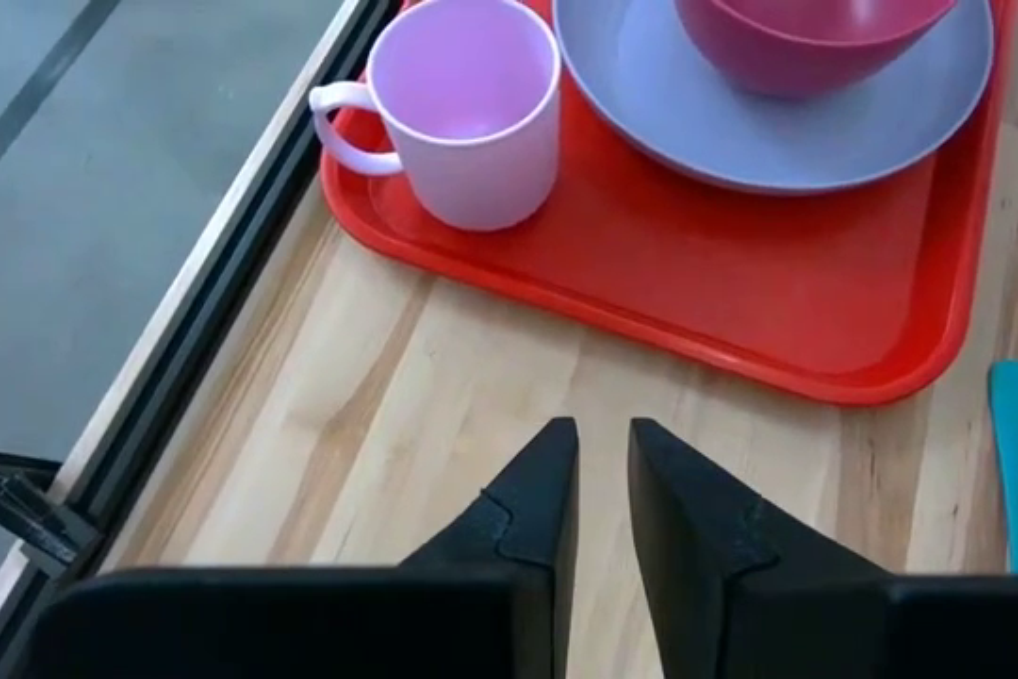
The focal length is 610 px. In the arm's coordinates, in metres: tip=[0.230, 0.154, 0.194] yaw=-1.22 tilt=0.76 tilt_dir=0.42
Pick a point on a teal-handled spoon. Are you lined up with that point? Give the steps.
Teal-handled spoon: pixel (1009, 370)
Going straight down, the gripper lands at: (605, 551)
Offset right in the image ≈ 0.210 m
Offset up in the image ≈ 0.085 m
Image right, in the arm's axes = (cos(yaw), sin(yaw)) = (cos(-1.22), sin(-1.22)) = (0.344, -0.939)
Image up, in the arm's axes = (-sin(yaw), cos(yaw)) = (0.939, 0.344)
Move = offset right × image right + offset up × image up = 0.210 × (0.344, -0.939) + 0.085 × (0.939, 0.344) = (0.152, -0.168) m
Goal = tip + move = (0.230, 0.154) + (0.152, -0.168) = (0.382, -0.014) m
Distance to move = √(0.152² + (-0.168)²) = 0.227 m
Lined up (within 0.02 m)? 0.227 ≥ 0.02, so no
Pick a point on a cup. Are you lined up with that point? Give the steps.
Cup: pixel (460, 87)
Going straight down, the gripper lands at: (605, 551)
Offset right in the image ≈ -0.067 m
Offset up in the image ≈ 0.222 m
Image right, in the arm's axes = (cos(yaw), sin(yaw)) = (cos(-1.22), sin(-1.22)) = (0.344, -0.939)
Image up, in the arm's axes = (-sin(yaw), cos(yaw)) = (0.939, 0.344)
Move = offset right × image right + offset up × image up = -0.067 × (0.344, -0.939) + 0.222 × (0.939, 0.344) = (0.185, 0.139) m
Goal = tip + move = (0.230, 0.154) + (0.185, 0.139) = (0.415, 0.293) m
Distance to move = √(0.185² + 0.139²) = 0.231 m
Lined up (within 0.02 m)? 0.231 ≥ 0.02, so no
